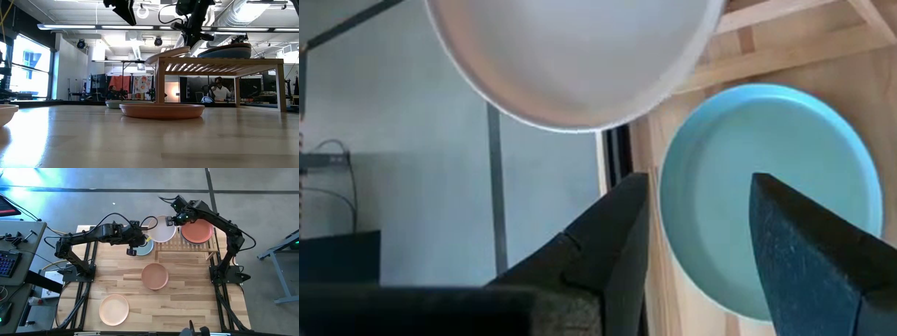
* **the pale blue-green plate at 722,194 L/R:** Right
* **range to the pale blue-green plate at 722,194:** 41.6 cm
